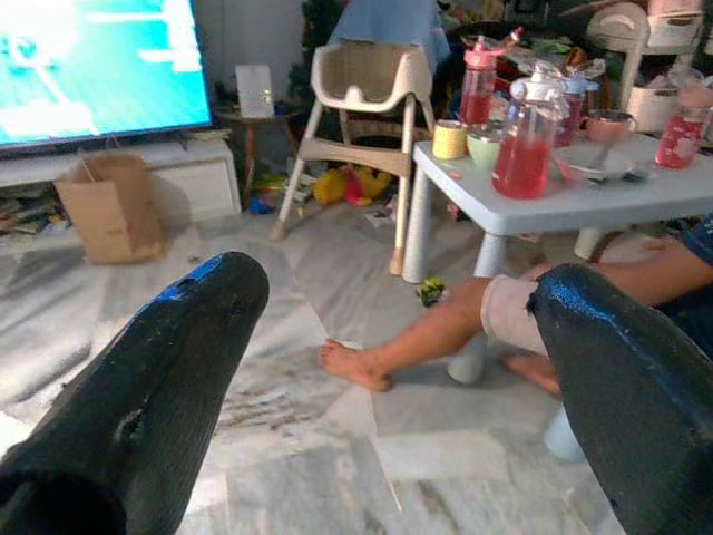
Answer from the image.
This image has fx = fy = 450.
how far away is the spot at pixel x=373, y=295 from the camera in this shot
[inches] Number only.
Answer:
57.4
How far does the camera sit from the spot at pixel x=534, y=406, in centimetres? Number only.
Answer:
108.4
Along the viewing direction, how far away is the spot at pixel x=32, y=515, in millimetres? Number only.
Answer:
71
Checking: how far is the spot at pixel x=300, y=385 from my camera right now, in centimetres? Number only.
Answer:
113.9
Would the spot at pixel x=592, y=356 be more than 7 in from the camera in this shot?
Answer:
no
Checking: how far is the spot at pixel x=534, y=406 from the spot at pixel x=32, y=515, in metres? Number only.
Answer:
1.163
